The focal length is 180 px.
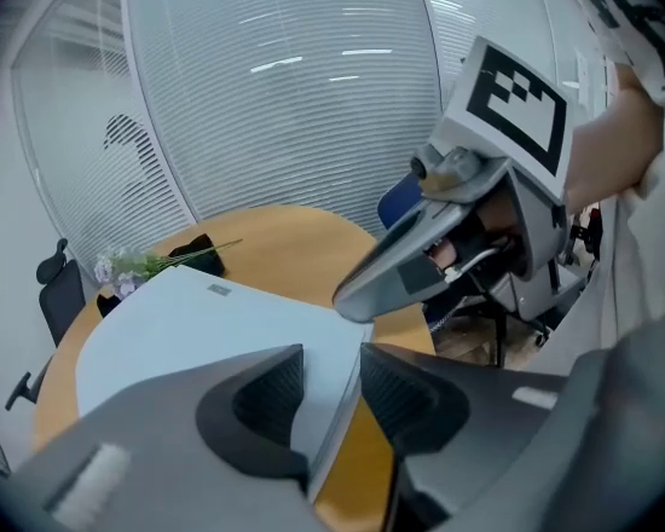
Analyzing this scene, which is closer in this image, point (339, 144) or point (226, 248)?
point (226, 248)

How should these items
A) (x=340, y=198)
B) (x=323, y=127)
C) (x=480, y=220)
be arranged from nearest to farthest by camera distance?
(x=480, y=220)
(x=323, y=127)
(x=340, y=198)

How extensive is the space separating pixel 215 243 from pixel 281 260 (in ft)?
0.82

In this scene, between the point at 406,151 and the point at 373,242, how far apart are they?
573 mm

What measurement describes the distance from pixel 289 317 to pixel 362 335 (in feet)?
0.20

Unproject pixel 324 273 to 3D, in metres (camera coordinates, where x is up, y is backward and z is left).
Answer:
(-0.012, -0.273, 0.012)

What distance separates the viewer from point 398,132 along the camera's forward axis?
0.58m

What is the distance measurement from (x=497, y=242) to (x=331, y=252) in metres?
0.25

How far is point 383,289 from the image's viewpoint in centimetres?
10.6

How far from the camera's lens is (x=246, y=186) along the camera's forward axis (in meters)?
0.63

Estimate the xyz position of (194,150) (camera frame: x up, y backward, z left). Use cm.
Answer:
(41.7, -49.8, 50.9)

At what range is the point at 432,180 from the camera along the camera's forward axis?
4.18 inches

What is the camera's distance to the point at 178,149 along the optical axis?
1.563 ft

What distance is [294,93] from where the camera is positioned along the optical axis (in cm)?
45.5

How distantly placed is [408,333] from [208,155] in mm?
791

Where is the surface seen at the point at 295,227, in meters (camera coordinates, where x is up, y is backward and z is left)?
(0.088, -0.410, 0.085)

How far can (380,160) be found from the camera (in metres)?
0.64

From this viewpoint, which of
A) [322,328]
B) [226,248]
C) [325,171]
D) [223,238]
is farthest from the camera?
[325,171]

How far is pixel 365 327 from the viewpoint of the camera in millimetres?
129

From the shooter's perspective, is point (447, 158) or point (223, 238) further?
point (223, 238)

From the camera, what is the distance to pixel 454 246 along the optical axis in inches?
3.50

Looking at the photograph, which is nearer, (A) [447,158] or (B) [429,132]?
(A) [447,158]

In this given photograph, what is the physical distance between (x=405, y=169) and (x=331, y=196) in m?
0.33
